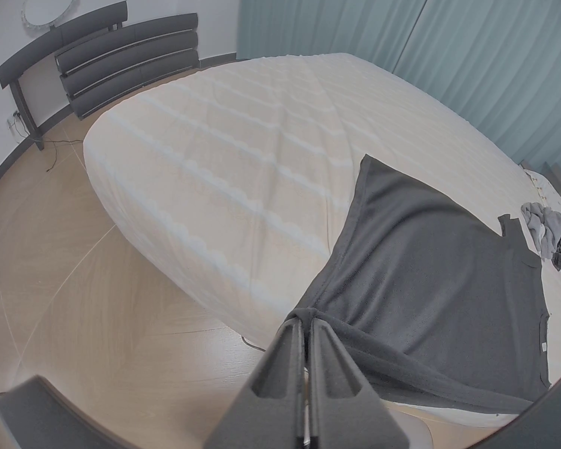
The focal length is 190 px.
the point at column 158, row 128 camera range (cm)	28.9
the point at column 259, row 47 z-depth (cm)	158.7
the point at column 357, row 97 depth from viewpoint (cm)	47.9
range to the point at column 397, row 71 (cm)	103.5
farther from lens, the point at column 209, row 340 or the point at column 173, row 135	point at column 209, row 340
measured distance the point at column 468, row 126 to the point at column 173, row 135 (cm)	134.0
depth of the point at column 468, row 126 (cm)	69.8
